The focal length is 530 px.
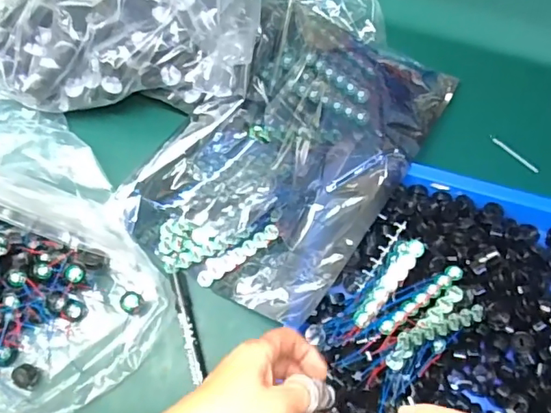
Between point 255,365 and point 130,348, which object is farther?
point 130,348

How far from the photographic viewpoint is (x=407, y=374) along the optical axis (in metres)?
0.470

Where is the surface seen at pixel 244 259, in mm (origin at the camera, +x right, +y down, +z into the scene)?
(-32, 55, 541)

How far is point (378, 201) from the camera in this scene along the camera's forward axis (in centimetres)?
51.9

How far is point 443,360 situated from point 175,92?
1.229 feet

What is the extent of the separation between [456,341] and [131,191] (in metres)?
0.347

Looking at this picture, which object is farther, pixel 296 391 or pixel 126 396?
pixel 126 396

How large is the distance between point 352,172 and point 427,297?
145 mm

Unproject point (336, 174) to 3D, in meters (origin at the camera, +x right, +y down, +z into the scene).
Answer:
(0.063, -0.033, 0.544)

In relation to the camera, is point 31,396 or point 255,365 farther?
point 31,396

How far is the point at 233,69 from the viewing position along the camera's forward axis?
55.2 cm

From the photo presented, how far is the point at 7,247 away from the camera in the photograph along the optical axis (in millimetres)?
513

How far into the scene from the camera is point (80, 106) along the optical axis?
56.8cm

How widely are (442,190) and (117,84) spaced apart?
14.07 inches

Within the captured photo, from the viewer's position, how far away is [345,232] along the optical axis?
0.511 m

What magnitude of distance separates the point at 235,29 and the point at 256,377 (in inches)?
14.17

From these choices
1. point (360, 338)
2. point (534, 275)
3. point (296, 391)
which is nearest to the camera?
point (296, 391)

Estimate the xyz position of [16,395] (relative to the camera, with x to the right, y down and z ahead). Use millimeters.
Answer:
(-244, 178, 497)

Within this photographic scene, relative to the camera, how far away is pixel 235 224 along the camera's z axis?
0.541m

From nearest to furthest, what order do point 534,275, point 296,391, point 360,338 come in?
point 296,391 < point 360,338 < point 534,275

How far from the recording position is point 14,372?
48.9 cm

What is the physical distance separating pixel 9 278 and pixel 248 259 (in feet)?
0.747

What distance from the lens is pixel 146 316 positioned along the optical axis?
0.519 meters
